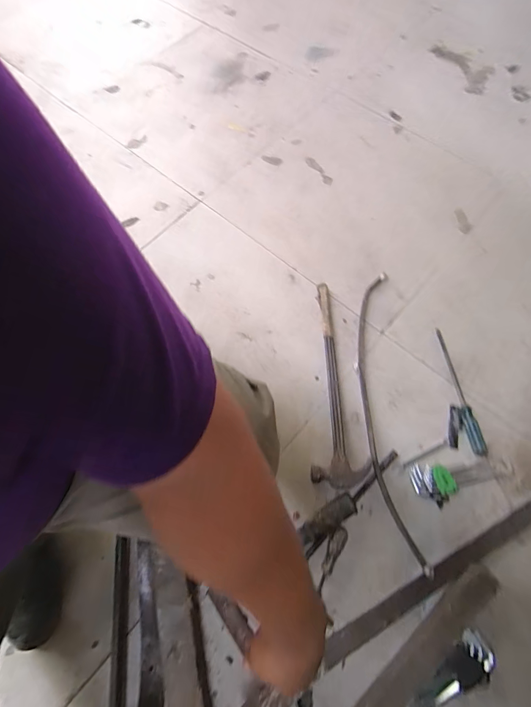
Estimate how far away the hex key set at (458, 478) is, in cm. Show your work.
Edges: (409, 480), (513, 474)
Physical size ≈ 19.9 cm
Size in pixels = √((513 - 409)² + (480 - 474)²) = 104 px
Focal length ≈ 330 px
Distance = focal length · physical size / size in pixels = 330 · 19.9 / 104 = 63.1 cm
